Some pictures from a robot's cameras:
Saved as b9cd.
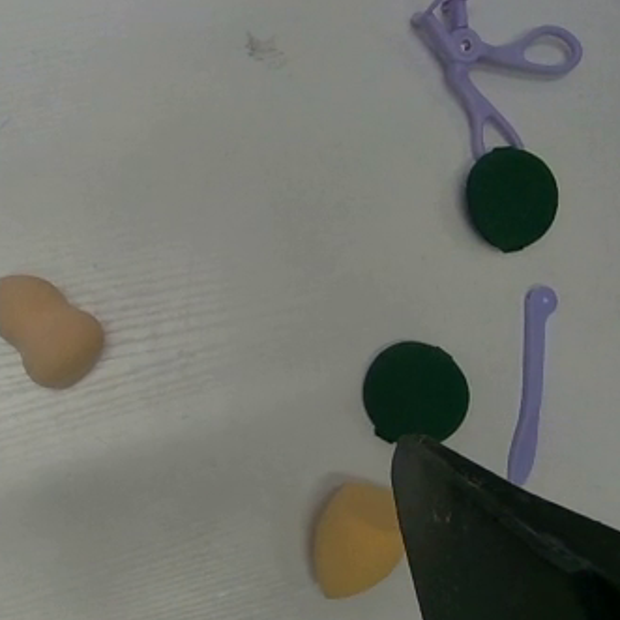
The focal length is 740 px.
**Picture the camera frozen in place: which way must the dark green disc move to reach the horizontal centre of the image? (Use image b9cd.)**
left

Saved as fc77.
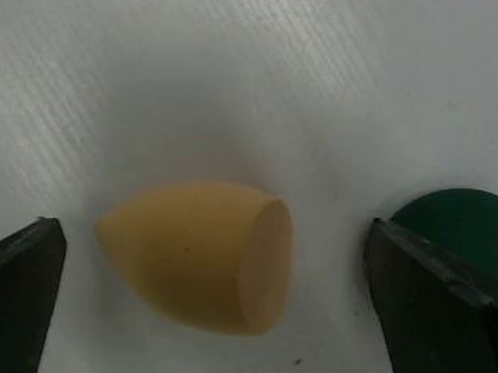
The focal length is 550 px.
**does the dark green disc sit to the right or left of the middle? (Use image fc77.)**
right

